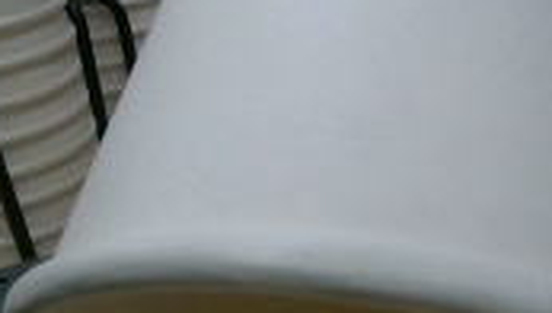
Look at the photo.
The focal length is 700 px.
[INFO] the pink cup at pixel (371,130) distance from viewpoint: not in this picture
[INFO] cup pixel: (403,148)
